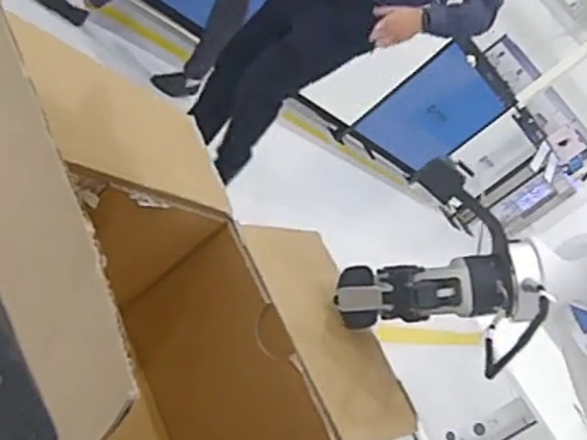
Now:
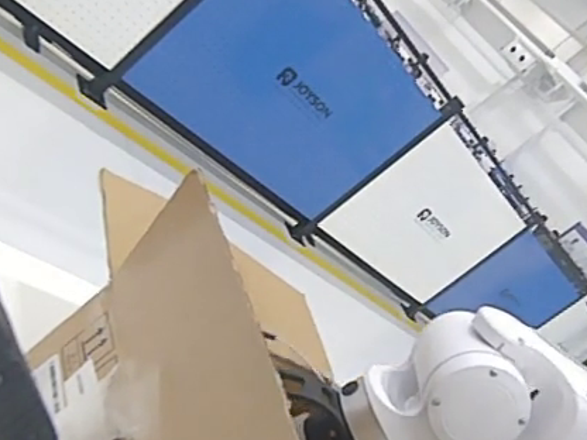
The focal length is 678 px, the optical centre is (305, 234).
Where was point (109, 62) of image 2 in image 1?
out of view
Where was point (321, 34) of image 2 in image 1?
out of view
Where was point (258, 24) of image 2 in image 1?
out of view
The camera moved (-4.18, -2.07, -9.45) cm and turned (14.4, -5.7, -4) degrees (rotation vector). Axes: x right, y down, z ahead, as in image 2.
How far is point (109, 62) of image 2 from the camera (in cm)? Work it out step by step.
In image 1: out of view, so can't triangulate
Estimated depth ≈ 278.6 cm
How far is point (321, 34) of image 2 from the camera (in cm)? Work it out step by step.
In image 1: out of view, so can't triangulate
Estimated depth ≈ 303.6 cm
